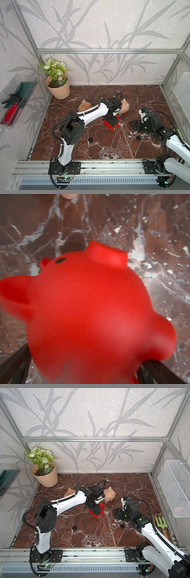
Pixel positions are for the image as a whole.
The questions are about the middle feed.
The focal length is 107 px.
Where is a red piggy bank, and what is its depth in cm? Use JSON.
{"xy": [91, 309], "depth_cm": 5.4}
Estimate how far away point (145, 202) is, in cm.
12.1
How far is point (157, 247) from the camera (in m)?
0.133
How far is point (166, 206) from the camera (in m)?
0.122
